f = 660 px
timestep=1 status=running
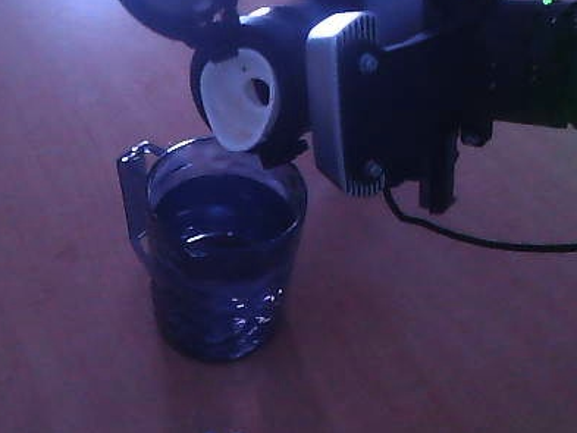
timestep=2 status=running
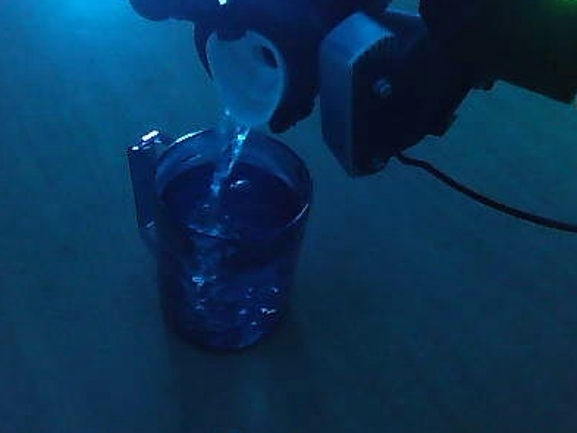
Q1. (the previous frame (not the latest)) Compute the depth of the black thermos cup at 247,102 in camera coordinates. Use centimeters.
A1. around 29.4 cm

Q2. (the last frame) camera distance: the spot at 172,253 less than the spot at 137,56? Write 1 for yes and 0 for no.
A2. 1

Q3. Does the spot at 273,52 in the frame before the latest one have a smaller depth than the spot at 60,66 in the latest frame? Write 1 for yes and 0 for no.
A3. 1

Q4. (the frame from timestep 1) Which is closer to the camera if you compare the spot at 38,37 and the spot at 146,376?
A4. the spot at 146,376

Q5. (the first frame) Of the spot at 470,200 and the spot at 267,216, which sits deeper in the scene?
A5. the spot at 470,200

